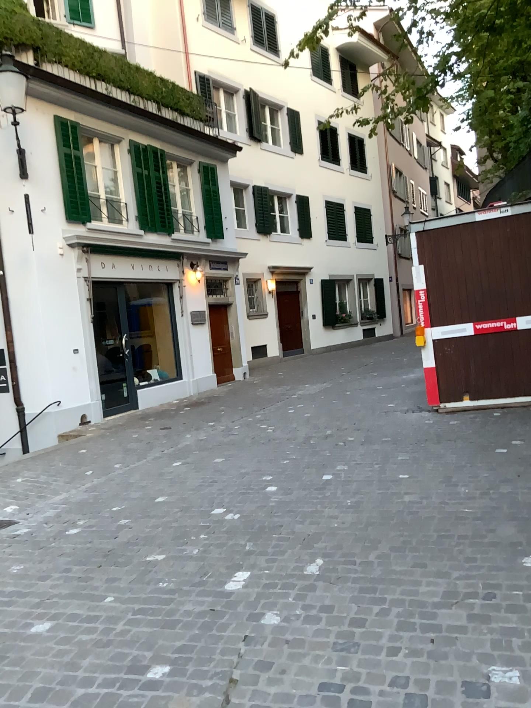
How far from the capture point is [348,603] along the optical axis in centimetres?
284

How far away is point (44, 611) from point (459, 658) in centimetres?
211

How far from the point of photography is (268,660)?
2.45 m

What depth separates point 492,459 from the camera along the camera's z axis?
484 cm

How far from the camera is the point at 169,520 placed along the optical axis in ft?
14.7

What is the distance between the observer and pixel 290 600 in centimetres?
293

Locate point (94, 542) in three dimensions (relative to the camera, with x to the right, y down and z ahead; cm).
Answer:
(-120, 138, 416)

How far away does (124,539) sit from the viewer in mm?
4152

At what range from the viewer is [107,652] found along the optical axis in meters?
2.65

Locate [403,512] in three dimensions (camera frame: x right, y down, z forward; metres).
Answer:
(0.96, 1.14, 4.07)

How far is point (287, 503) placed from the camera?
459cm

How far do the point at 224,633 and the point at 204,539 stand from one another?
1305mm

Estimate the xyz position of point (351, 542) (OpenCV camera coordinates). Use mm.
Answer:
(537, 1209, 3639)

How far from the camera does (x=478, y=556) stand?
3.22 meters
